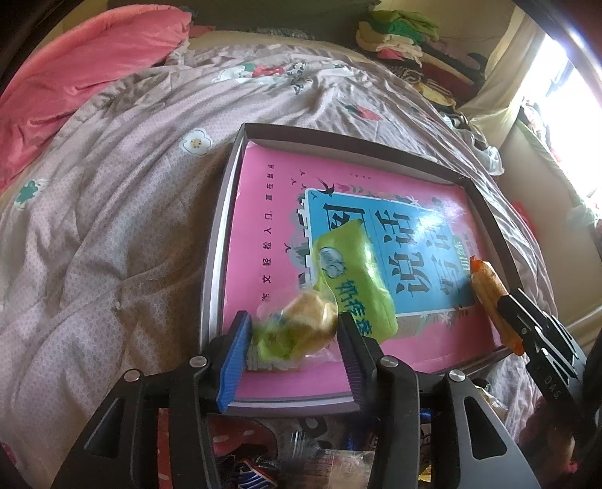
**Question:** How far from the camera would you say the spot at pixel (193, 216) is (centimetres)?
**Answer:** 15.0 cm

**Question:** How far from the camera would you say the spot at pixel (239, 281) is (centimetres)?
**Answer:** 14.4 cm

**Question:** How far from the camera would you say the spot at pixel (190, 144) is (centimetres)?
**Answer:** 18.1 cm

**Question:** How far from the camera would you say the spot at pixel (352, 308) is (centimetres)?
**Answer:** 12.5 cm

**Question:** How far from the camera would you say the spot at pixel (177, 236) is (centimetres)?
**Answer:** 14.3 cm

